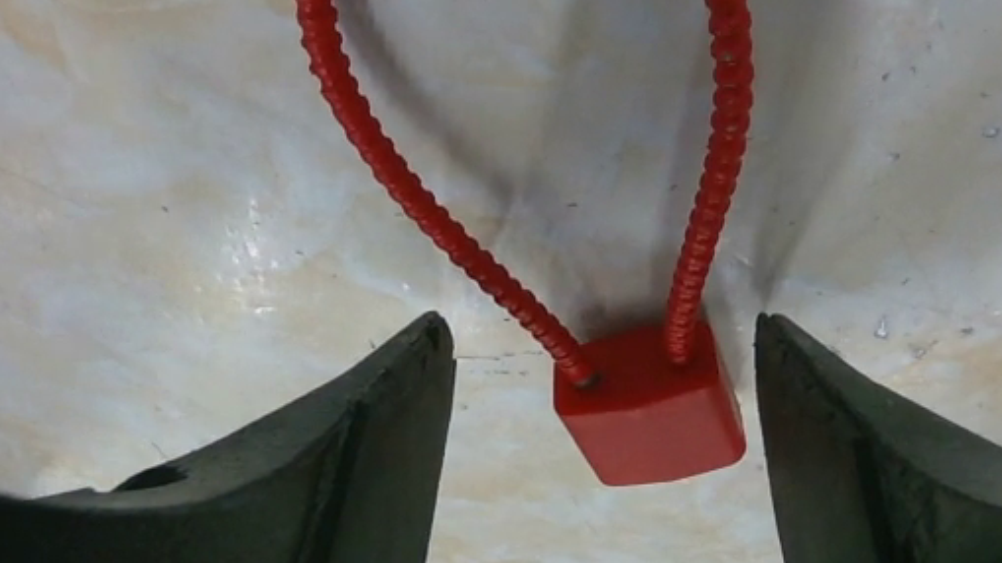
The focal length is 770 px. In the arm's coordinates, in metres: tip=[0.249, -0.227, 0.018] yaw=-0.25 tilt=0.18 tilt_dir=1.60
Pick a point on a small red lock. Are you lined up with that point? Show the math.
Small red lock: pixel (658, 420)
Where the gripper would land: (608, 300)
Error right in the image ≈ 0.010 m
Error up in the image ≈ -0.013 m
Image right, in the arm's axes = (cos(yaw), sin(yaw)) = (cos(-0.25), sin(-0.25)) = (0.969, -0.247)
Image up, in the arm's axes = (-sin(yaw), cos(yaw)) = (0.247, 0.969)
Move = error right × image right + error up × image up = 0.010 × (0.969, -0.247) + (-0.013) × (0.247, 0.969) = (0.006, -0.015) m
Target = tip + move = (0.249, -0.227) + (0.006, -0.015) = (0.255, -0.242) m
Length of the move = √(0.006² + (-0.015)²) = 0.016 m
Lined up (within 0.02 m)? 0.016 < 0.02, so yes
